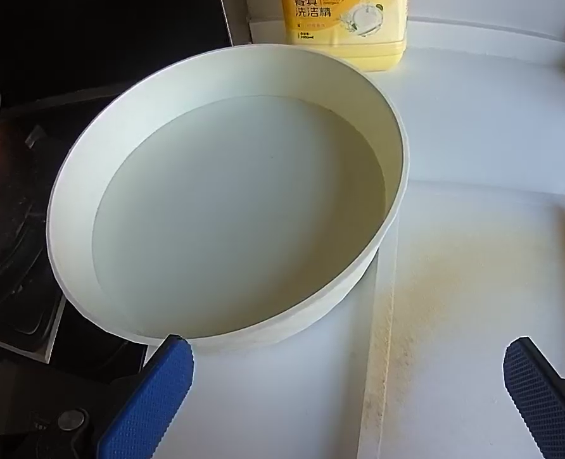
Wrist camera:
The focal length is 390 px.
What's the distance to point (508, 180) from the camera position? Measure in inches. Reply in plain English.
The estimated depth of point (508, 180) from the camera is 12.3 inches.

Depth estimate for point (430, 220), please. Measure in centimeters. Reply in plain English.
Point (430, 220) has a depth from the camera of 29.5 centimeters.

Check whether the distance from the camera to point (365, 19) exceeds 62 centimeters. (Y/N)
N.

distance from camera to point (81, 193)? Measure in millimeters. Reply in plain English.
From where the picture was taken, point (81, 193) is about 323 millimeters away.

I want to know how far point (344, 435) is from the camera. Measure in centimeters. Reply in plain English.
Seen from the camera, point (344, 435) lies at a depth of 22.6 centimeters.

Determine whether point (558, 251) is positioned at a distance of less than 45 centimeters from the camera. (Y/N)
Y.

